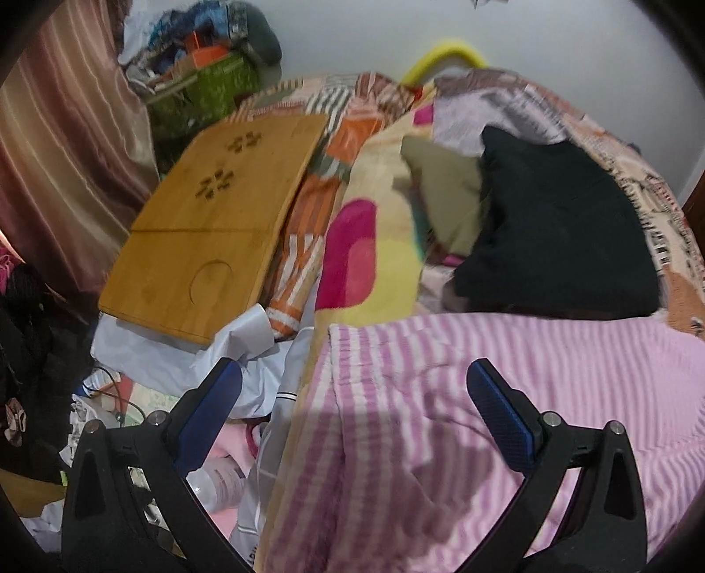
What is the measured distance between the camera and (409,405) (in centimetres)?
15.9

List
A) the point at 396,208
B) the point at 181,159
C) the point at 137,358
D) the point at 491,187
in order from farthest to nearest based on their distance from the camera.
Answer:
the point at 181,159 > the point at 137,358 > the point at 396,208 > the point at 491,187

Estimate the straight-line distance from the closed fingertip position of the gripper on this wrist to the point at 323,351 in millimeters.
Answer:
65

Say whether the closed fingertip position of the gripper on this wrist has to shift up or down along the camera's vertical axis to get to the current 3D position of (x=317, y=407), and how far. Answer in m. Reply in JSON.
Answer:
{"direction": "down", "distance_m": 0.042}

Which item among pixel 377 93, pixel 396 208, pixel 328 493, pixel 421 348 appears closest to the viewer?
pixel 328 493

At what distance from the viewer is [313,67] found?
104.8cm

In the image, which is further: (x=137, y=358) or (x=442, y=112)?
(x=442, y=112)

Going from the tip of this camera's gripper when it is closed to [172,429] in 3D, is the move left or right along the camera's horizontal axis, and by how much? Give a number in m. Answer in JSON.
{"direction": "left", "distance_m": 0.054}

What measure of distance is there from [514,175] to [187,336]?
39.2 centimetres

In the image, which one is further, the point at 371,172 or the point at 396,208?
the point at 371,172

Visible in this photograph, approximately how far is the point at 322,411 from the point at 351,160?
1.782 feet

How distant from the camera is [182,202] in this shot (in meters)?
0.40

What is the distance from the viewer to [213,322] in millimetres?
286

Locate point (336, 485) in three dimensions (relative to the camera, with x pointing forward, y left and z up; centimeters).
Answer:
(12.7, 0.9, -11.8)

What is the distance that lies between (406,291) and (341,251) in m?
0.08

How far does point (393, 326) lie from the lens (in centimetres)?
20.2

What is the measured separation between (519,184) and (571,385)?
0.17 meters

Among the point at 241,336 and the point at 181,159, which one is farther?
the point at 181,159

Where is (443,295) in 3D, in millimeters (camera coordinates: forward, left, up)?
(233, -81, -9)

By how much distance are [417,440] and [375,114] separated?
28.77 inches

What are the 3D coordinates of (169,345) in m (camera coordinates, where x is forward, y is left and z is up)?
(0.352, 0.289, -0.095)

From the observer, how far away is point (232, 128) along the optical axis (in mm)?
523

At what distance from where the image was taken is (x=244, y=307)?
0.962 feet

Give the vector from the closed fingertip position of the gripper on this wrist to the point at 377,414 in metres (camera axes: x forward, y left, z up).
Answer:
(0.024, -0.016, -0.046)

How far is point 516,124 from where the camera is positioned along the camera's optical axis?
0.36m

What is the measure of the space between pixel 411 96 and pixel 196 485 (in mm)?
921

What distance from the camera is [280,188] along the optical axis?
38.5 centimetres
